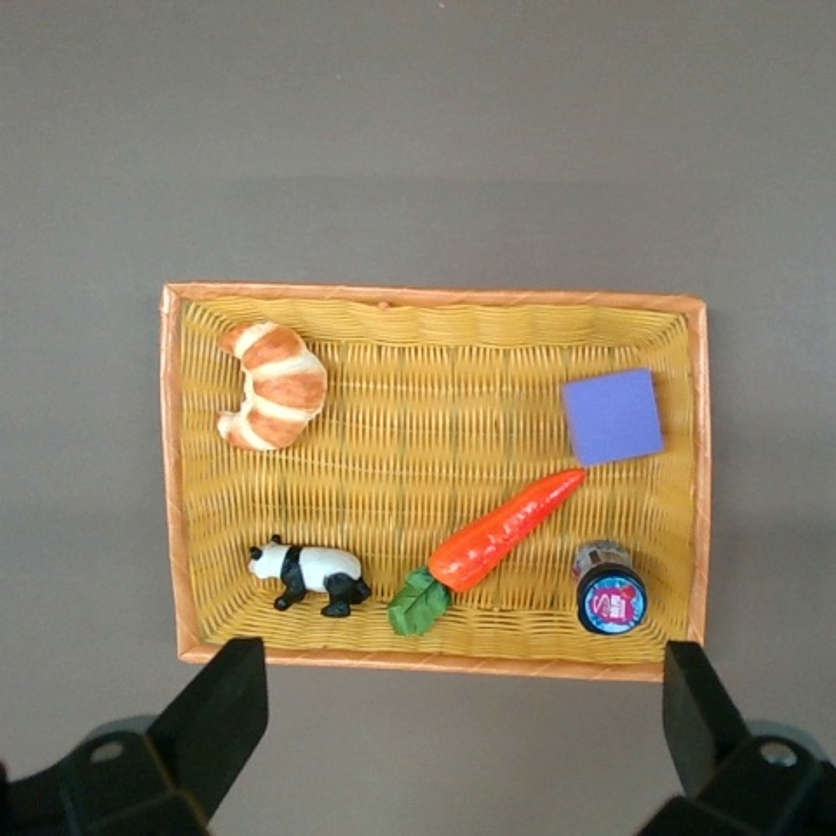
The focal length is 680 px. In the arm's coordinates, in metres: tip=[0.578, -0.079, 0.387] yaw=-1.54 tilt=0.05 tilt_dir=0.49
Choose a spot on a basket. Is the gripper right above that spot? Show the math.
Basket: at (441, 418)
Spot straight below the gripper: (506, 481)
Offset right in the picture: about -0.052 m
Offset up in the picture: about 0.052 m
Picture right, in the arm's axes = (cos(yaw), sin(yaw)) = (cos(-1.54), sin(-1.54)) = (0.031, -1.000)
Picture up, in the arm's axes = (-sin(yaw), cos(yaw)) = (1.000, 0.031)
Move = offset right * picture right + offset up * picture up = -0.052 * (0.031, -1.000) + 0.052 * (1.000, 0.031) = (0.050, 0.054) m
Goal = tip + move = (0.578, -0.079) + (0.050, 0.054) = (0.628, -0.025) m
Distance to move = sqrt(0.050^2 + 0.054^2) = 0.074 m
Lined up (within 0.02 m)? 0.074 >= 0.02, so no
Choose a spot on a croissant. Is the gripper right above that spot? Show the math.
Croissant: at (283, 373)
Spot straight below the gripper: (506, 481)
Offset right in the picture: about -0.163 m
Offset up in the picture: about 0.089 m
Picture right, in the arm's axes = (cos(yaw), sin(yaw)) = (cos(-1.54), sin(-1.54)) = (0.031, -1.000)
Picture up, in the arm's axes = (-sin(yaw), cos(yaw)) = (1.000, 0.031)
Move = offset right * picture right + offset up * picture up = -0.163 * (0.031, -1.000) + 0.089 * (1.000, 0.031) = (0.084, 0.166) m
Goal = tip + move = (0.578, -0.079) + (0.084, 0.166) = (0.662, 0.087) m
Distance to move = sqrt(0.084^2 + 0.166^2) = 0.186 m
Lined up (within 0.02 m)? 0.186 >= 0.02, so no
